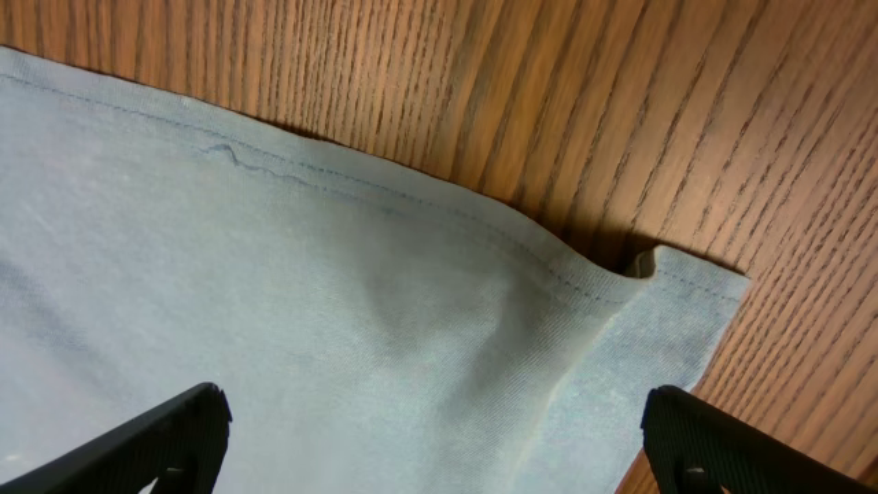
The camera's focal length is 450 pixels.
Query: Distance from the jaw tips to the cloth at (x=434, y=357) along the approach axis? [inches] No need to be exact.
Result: 3
